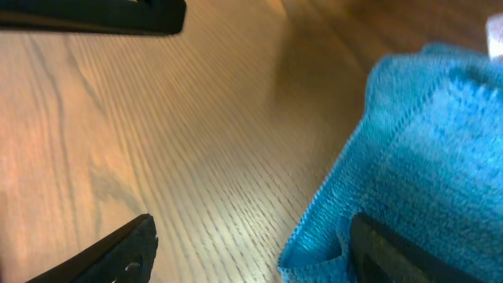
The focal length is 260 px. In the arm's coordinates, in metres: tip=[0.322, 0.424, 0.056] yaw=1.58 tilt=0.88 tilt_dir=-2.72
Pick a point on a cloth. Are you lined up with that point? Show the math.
Cloth: pixel (416, 174)
Going straight down, the gripper lands at: (295, 235)
Error right in the picture ≈ 0.063 m
Error up in the picture ≈ 0.026 m
Picture right, in the arm's axes = (cos(yaw), sin(yaw)) = (cos(1.58), sin(1.58)) = (-0.009, 1.000)
Picture up, in the arm's axes = (-sin(yaw), cos(yaw)) = (-1.000, -0.009)
Move = error right × picture right + error up × picture up = 0.063 × (-0.009, 1.000) + 0.026 × (-1.000, -0.009) = (-0.027, 0.063) m
Goal = tip + move = (0.322, 0.424) + (-0.027, 0.063) = (0.295, 0.487) m
Distance to move = √((-0.027)² + 0.063²) = 0.069 m
Lined up (within 0.02 m)? 0.069 ≥ 0.02, so no
